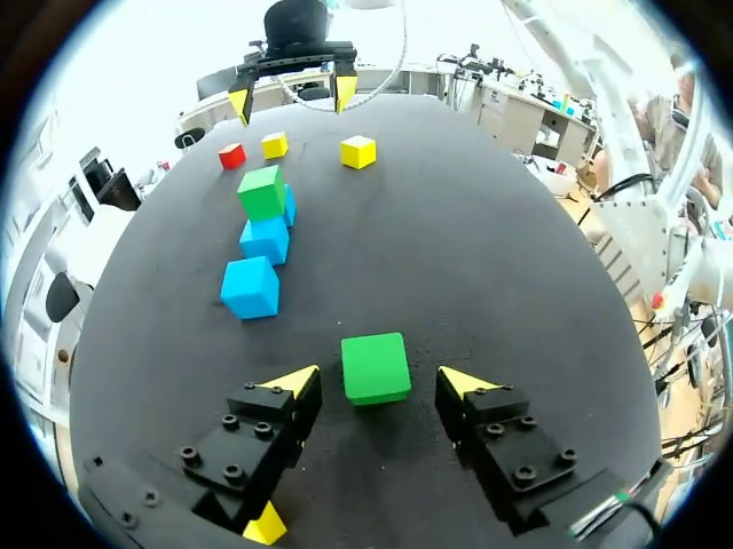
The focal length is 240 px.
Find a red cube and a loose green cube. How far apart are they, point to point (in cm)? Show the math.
Red cube: pixel (231, 154), depth: about 28.1 cm
Loose green cube: pixel (377, 366), depth: about 10.8 cm
Difference in the image plane: about 31.9 cm
Depth difference = 28.1 - 10.8 = 17.3 cm
Straight-line distance = sqrt(difference in the image plane^2 + depth difference^2) = sqrt(31.9^2 + 17.3^2) = 36.3 cm
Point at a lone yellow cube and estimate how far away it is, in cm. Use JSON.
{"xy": [357, 152], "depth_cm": 25.0}
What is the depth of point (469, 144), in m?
0.34
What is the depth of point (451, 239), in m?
0.20
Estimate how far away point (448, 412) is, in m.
0.09
